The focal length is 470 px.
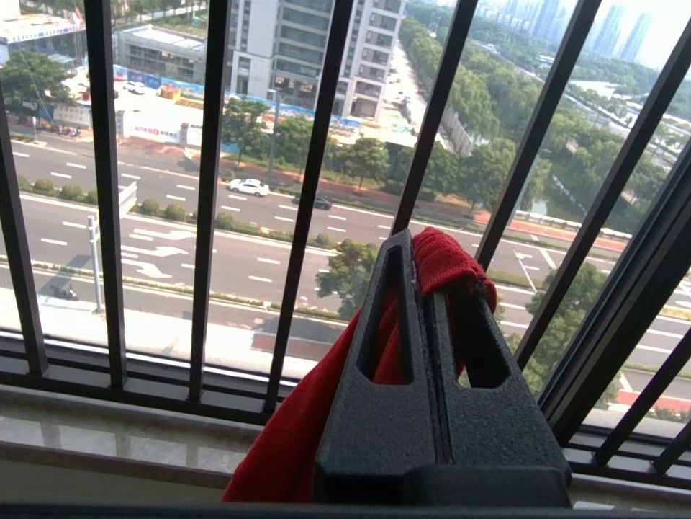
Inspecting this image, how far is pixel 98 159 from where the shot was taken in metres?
0.626

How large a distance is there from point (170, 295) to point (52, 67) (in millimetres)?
350

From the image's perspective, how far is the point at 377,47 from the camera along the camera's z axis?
536 mm

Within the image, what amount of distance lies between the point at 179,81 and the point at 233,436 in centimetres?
59.0

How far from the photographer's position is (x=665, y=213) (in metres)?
0.658

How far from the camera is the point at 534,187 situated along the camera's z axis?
0.628 metres

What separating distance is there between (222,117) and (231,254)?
207mm

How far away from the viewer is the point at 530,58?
21.19 inches

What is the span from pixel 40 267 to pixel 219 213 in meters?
0.325

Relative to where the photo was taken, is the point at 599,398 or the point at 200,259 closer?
the point at 200,259

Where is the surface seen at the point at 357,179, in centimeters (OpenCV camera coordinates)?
(1.7, -10.7, 62.7)

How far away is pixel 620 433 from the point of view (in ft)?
2.728

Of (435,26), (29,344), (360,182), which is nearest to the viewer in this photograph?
(435,26)

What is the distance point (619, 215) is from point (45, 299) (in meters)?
0.921

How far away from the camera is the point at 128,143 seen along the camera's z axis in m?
0.628

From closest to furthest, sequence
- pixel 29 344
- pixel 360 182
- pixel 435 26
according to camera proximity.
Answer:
pixel 435 26
pixel 360 182
pixel 29 344

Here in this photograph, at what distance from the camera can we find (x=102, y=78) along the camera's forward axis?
571 millimetres

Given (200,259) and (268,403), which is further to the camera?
(268,403)

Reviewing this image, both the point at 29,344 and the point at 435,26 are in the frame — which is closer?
the point at 435,26

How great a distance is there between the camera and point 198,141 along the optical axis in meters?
0.618

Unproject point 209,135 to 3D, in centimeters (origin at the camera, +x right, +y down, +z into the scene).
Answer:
(-16.6, -15.2, 59.0)

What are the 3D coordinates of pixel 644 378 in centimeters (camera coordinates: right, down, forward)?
(53.9, 21.3, 80.1)

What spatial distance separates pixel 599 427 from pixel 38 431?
1010 mm
